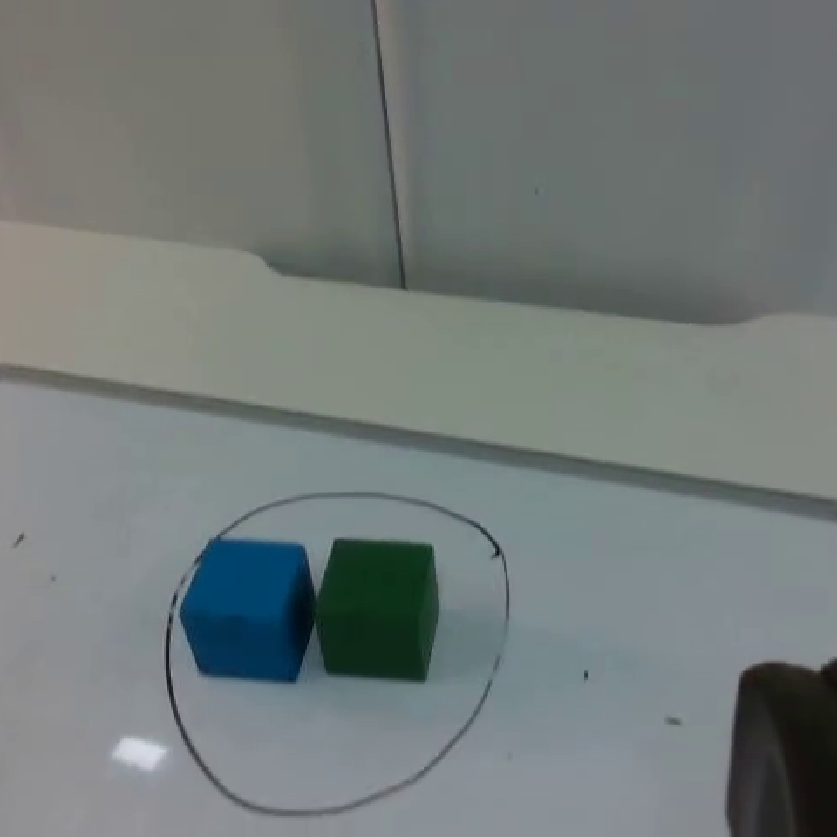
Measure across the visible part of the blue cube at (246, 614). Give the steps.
True size ≈ 6.6 cm
Opposite edges: (242, 676), (252, 540)
Apparent size = √((252 - 242)² + (676 - 540)²) = 136 px
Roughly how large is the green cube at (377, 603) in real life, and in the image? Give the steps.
True size ≈ 6.5 cm
Opposite edges: (372, 675), (382, 541)
Apparent size = √((382 - 372)² + (675 - 541)²) = 134 px
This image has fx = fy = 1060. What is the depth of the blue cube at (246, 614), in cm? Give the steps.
Distance = focal length × true size / apparent size = 1060 × 6.6 / 136 = 51.4 cm
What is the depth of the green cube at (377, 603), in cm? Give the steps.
Distance = focal length × true size / apparent size = 1060 × 6.5 / 134 = 51.4 cm
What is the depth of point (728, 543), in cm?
57.7
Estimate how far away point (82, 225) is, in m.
0.915
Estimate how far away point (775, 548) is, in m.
0.572
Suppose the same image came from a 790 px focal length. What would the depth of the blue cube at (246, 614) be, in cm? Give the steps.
Distance = focal length × true size / apparent size = 790 × 6.6 / 136 = 38.3 cm
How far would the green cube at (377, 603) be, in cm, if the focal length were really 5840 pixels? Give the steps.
Distance = focal length × true size / apparent size = 5840 × 6.5 / 134 = 283.3 cm
